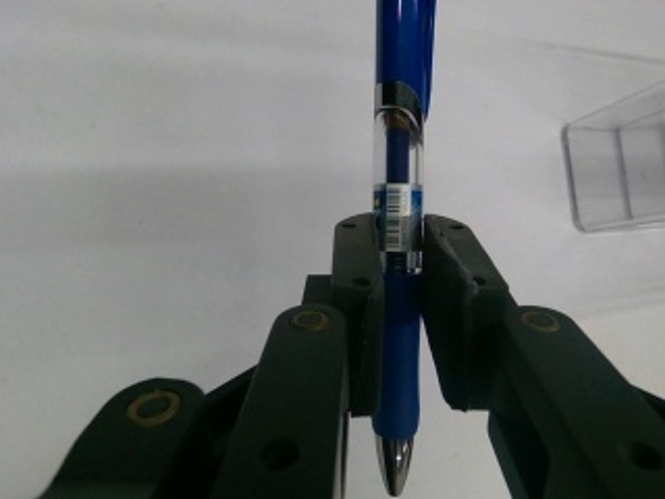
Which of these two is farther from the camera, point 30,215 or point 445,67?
point 445,67

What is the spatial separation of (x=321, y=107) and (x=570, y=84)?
14.7cm

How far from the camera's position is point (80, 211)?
0.159 m

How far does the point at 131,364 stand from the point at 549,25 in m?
0.259

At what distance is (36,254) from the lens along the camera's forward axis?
15.4cm

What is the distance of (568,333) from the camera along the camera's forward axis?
0.069 metres

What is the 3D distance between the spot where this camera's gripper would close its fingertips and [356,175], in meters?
0.089

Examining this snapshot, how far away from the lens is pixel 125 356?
6.27 inches

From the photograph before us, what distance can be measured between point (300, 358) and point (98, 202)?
126 millimetres

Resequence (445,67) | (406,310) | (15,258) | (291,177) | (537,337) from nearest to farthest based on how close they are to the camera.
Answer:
(537,337) → (406,310) → (15,258) → (291,177) → (445,67)

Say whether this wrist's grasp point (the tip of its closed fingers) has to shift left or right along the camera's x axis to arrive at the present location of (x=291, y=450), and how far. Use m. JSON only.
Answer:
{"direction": "left", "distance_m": 0.023}

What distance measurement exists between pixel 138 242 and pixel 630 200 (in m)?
0.252

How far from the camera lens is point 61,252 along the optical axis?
0.514ft

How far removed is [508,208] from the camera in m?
0.216

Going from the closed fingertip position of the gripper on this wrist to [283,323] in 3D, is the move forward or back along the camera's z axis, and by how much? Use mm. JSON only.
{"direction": "back", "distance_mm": 37}

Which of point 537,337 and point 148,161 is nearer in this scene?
point 537,337

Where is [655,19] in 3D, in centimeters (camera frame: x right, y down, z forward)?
(20.4, -14.5, 26.7)

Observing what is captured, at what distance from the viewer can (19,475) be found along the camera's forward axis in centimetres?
14.7

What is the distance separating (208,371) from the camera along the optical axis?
0.167 metres

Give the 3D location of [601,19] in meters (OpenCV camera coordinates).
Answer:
(0.158, -0.135, 0.250)

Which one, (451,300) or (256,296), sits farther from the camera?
(256,296)

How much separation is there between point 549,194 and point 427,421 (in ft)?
0.427

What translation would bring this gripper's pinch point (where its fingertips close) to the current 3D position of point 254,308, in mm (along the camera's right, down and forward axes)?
(-48, 20, 64)

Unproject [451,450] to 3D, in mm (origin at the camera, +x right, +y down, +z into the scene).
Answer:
(53, 89, 196)

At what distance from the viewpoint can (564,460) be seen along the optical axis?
5.1cm

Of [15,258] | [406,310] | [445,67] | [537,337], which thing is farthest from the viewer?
[445,67]

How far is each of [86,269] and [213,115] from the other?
0.233 ft
